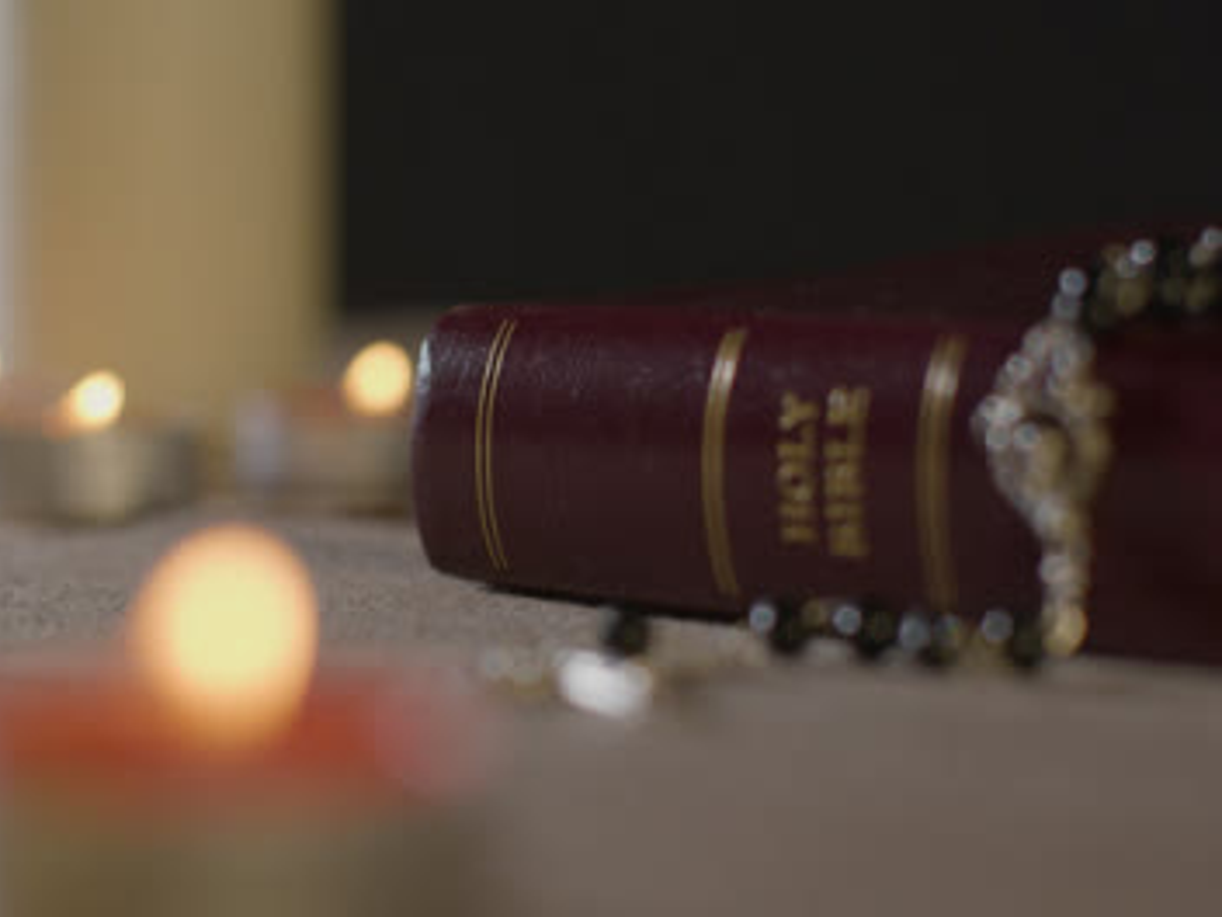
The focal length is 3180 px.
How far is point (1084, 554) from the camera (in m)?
0.427
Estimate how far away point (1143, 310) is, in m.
0.443
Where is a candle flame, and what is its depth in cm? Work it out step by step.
Pixel: (227, 633)
Endpoints: (227, 526), (230, 748)
Apparent size = √((230 - 227)² + (748 - 526)²) = 222 px
Real size ≈ 2.0 cm
Depth = focal length × real size / apparent size = 3180 × 2.0 / 222 = 28.6 cm
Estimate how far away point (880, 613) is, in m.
0.452
